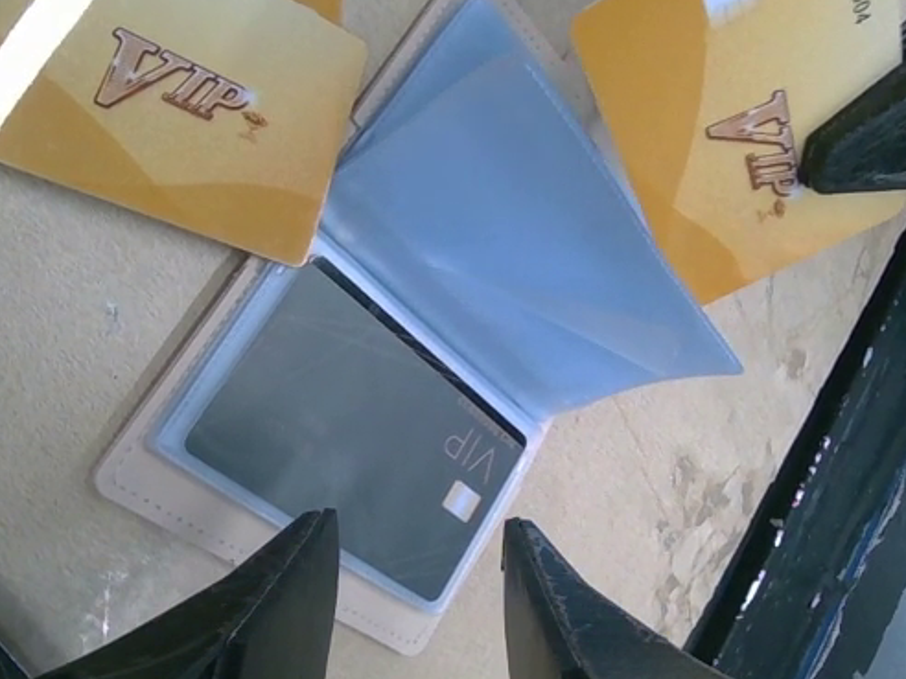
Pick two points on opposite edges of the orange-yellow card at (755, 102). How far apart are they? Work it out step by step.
Real size ≈ 5.4 cm
Edge pixels: (621, 158), (899, 44)
Size in the image = √((899 − 621)² + (158 − 44)²) = 300 px
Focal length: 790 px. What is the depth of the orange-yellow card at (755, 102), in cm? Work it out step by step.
Depth = focal length × real size / size in the image = 790 × 5.4 / 300 = 14.2 cm
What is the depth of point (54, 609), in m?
0.17
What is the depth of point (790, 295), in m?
0.31
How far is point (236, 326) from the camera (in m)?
0.18
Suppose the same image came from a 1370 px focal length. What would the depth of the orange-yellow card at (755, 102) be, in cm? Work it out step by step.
Depth = focal length × real size / size in the image = 1370 × 5.4 / 300 = 24.7 cm
